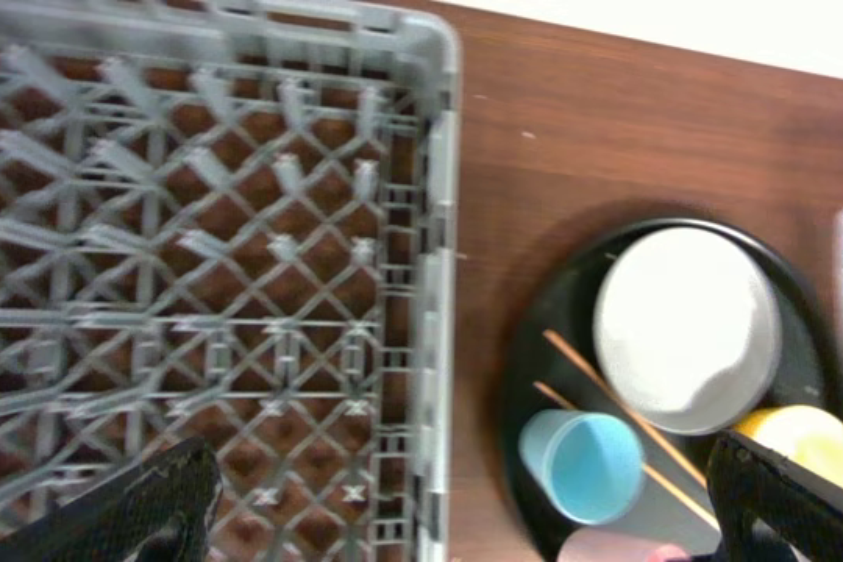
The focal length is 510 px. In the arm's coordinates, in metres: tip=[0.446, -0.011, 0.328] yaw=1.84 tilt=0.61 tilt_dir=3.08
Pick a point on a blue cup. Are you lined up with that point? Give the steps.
Blue cup: at (579, 445)
Where the gripper would land if lowered vertically: (376, 368)
Gap right in the picture ≈ 0.162 m
Gap up in the picture ≈ -0.060 m
Picture right, in the arm's axes = (cos(yaw), sin(yaw)) = (cos(1.84), sin(1.84)) = (-0.266, 0.964)
Picture up, in the arm's axes = (-sin(yaw), cos(yaw)) = (-0.964, -0.266)
Move = gap right × picture right + gap up × picture up = 0.162 × (-0.266, 0.964) + (-0.060) × (-0.964, -0.266) = (0.015, 0.172) m
New position = tip + move = (0.446, -0.011) + (0.015, 0.172) = (0.461, 0.161) m
Length of the move = √(0.015² + 0.172²) = 0.173 m
Lined up (within 0.02 m)? 0.173 ≥ 0.02, so no
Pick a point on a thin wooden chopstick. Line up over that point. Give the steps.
Thin wooden chopstick: at (551, 334)
Where the gripper would land if lowered vertically: (376, 368)
Gap right in the picture ≈ 0.152 m
Gap up in the picture ≈ 0.029 m
Picture right, in the arm's axes = (cos(yaw), sin(yaw)) = (cos(1.84), sin(1.84)) = (-0.266, 0.964)
Picture up, in the arm's axes = (-sin(yaw), cos(yaw)) = (-0.964, -0.266)
Move = gap right × picture right + gap up × picture up = 0.152 × (-0.266, 0.964) + 0.029 × (-0.964, -0.266) = (-0.068, 0.139) m
New position = tip + move = (0.446, -0.011) + (-0.068, 0.139) = (0.378, 0.128) m
Length of the move = √((-0.068)² + 0.139²) = 0.155 m
Lined up to begin with (within 0.02 m)? 0.155 ≥ 0.02, so no
